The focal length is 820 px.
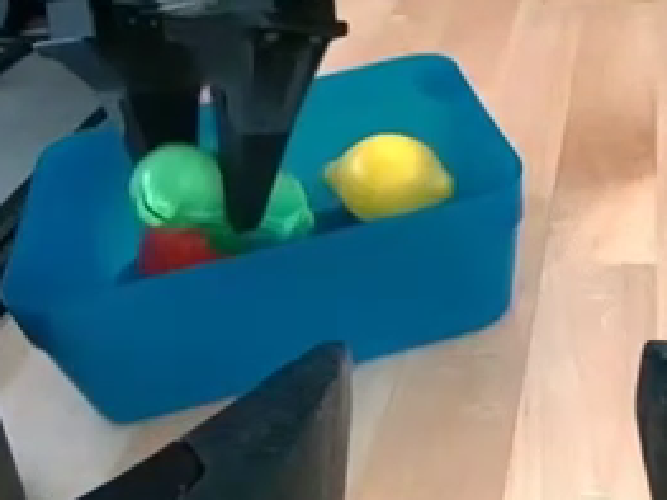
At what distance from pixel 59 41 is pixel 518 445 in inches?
8.14

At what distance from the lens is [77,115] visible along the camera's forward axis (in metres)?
2.62

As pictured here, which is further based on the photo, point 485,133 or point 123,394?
point 485,133

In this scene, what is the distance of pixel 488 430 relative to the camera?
0.28 meters

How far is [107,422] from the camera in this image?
0.32 meters

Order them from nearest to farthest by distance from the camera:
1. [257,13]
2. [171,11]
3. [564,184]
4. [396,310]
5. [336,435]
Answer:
[336,435]
[257,13]
[171,11]
[396,310]
[564,184]

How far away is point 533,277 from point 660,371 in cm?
24.7

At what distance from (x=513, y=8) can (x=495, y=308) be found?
32.3 cm

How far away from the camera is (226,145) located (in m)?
0.28

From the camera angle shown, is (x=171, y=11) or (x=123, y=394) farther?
(x=123, y=394)

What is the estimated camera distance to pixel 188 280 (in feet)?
0.90

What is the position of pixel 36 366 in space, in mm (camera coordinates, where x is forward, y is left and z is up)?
(357, 122, -48)

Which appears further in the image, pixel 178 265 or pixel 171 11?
pixel 178 265

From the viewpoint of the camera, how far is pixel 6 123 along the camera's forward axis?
8.727 ft

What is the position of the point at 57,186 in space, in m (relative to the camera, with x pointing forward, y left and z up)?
(0.350, 0.112, 0.026)

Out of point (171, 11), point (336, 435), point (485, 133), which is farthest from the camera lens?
point (485, 133)

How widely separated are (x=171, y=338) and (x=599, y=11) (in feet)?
1.28

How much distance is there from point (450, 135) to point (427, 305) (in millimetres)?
103

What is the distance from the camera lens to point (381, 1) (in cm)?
61.3

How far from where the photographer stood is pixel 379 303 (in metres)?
0.29

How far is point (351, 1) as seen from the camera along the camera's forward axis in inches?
24.59

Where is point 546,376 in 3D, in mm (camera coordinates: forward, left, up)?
(292, -78, -46)
